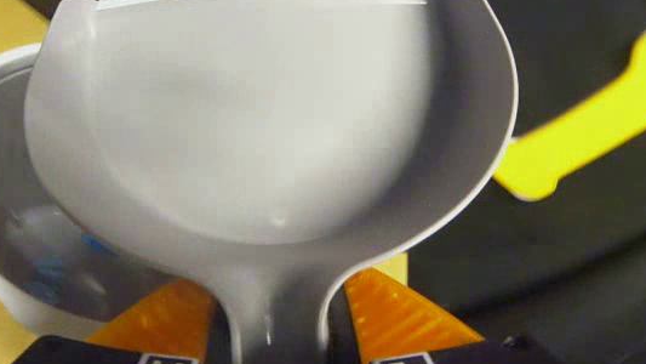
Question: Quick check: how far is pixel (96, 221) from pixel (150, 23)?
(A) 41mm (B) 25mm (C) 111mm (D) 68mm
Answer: C

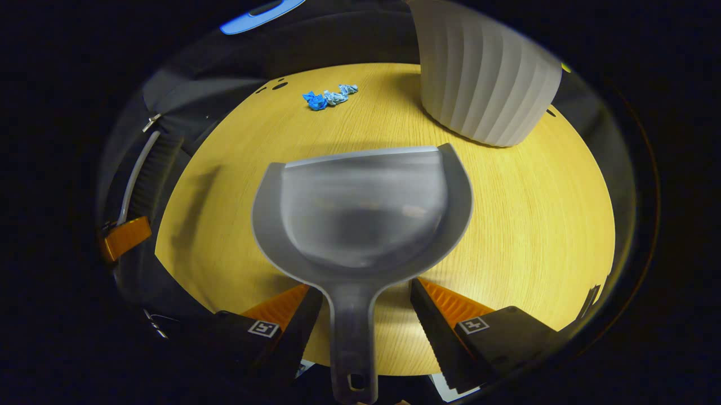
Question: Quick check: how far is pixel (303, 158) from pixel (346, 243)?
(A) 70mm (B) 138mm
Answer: B

